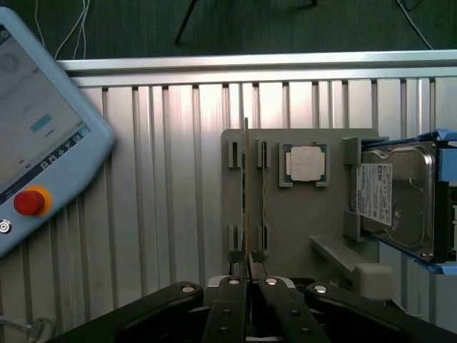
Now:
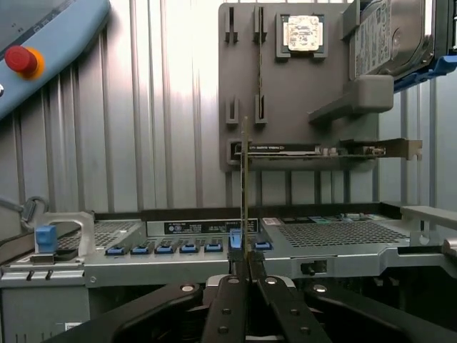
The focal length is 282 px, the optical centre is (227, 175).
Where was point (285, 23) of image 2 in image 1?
[287, 153]
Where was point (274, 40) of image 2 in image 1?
[277, 168]
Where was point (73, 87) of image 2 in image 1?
[79, 211]
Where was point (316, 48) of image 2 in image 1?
[318, 178]
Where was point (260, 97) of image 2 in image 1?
[263, 228]
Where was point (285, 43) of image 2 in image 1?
[287, 173]
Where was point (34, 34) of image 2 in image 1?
[42, 171]
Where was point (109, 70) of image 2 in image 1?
[114, 194]
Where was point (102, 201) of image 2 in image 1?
hidden
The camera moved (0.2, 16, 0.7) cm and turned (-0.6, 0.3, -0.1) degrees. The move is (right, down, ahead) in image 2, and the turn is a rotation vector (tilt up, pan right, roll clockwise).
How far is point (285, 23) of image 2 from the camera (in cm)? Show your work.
In image 1: (287, 153)
Lens distortion: small
Without the rotation = (287, 153) rotated by (0.6, -0.3, 0.1) degrees = (286, 150)
Disparity in y = 150 - 23 = 127 px
Pixels from centre = 150 - 175 = -25 px
Depth = (focal length × move down - pixels from centre × move ahead) / disparity = (282 × 16 - (-25) × 0.7) / 127 = (4512 - (-17.5)) / 127 = 4529.5 / 127 = 35.7 cm
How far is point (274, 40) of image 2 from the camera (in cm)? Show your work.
In image 1: (277, 168)
Lens distortion: small
Without the rotation = (277, 168) rotated by (0.6, -0.3, 0.1) degrees = (276, 165)
Disparity in y = 165 - 40 = 125 px
Pixels from centre = 165 - 175 = -10 px
Depth = (focal length × move down - pixels from centre × move ahead) / disparity = (282 × 16 - (-10) × 0.7) / 125 = (4512 - (-7)) / 125 = 4519 / 125 = 36.2 cm
